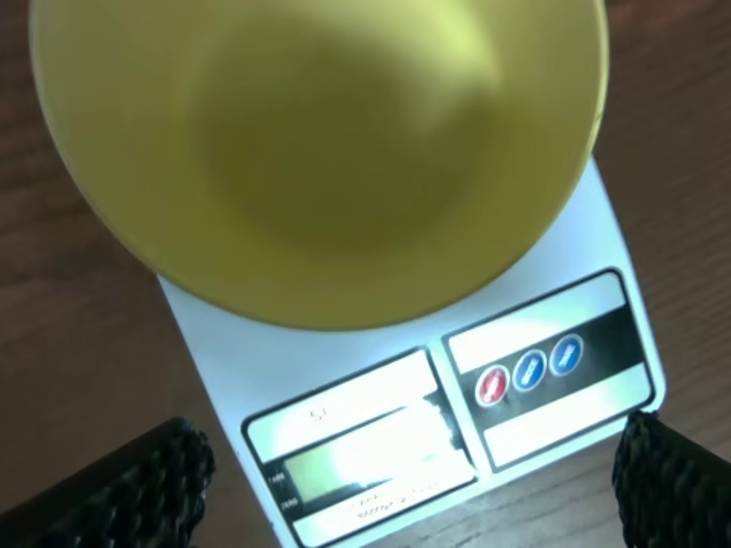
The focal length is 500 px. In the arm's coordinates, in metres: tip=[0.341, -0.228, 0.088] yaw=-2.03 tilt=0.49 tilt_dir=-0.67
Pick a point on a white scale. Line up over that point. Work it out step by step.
White scale: at (387, 419)
Where the gripper would land: (390, 378)
Gap right in the image ≈ -0.001 m
Gap up in the image ≈ -0.015 m
Image right, in the arm's axes = (cos(yaw), sin(yaw)) = (cos(-2.03), sin(-2.03)) = (-0.443, -0.896)
Image up, in the arm's axes = (-sin(yaw), cos(yaw)) = (0.896, -0.443)
Move = gap right · image right + gap up · image up = -0.001 · (-0.443, -0.896) + (-0.015) · (0.896, -0.443) = (-0.013, 0.008) m
Goal = tip + move = (0.341, -0.228) + (-0.013, 0.008) = (0.328, -0.220) m
Distance to move = √((-0.013)² + 0.008²) = 0.015 m
Already lined up (within 0.02 m)? 0.015 < 0.02, so yes
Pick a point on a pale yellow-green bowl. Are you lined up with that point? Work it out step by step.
Pale yellow-green bowl: at (326, 149)
Where the gripper would land: (390, 378)
Gap right in the image ≈ -0.021 m
Gap up in the image ≈ 0.071 m
Image right, in the arm's axes = (cos(yaw), sin(yaw)) = (cos(-2.03), sin(-2.03)) = (-0.443, -0.896)
Image up, in the arm's axes = (-sin(yaw), cos(yaw)) = (0.896, -0.443)
Move = gap right · image right + gap up · image up = -0.021 · (-0.443, -0.896) + 0.071 · (0.896, -0.443) = (0.073, -0.013) m
Goal = tip + move = (0.341, -0.228) + (0.073, -0.013) = (0.414, -0.241) m
Distance to move = √(0.073² + (-0.013)²) = 0.074 m
Lined up (within 0.02 m)? 0.074 ≥ 0.02, so no
